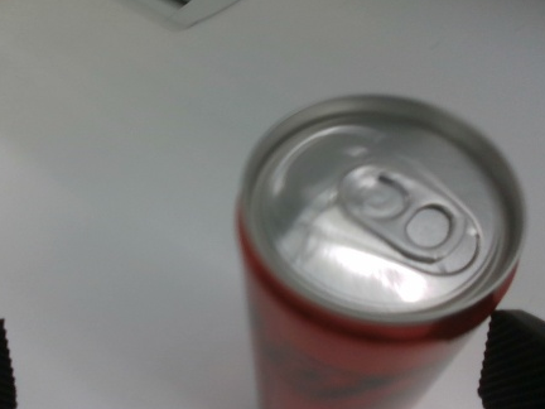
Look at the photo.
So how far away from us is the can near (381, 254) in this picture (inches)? The can near (381, 254) sits about 5.9 in away.
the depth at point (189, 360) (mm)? 238 mm.
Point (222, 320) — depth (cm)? The depth is 24.8 cm.
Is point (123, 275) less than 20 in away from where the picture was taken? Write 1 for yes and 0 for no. 1
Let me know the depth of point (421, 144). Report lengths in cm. About 17.2 cm.
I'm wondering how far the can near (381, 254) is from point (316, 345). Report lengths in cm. Looks like 2.9 cm.
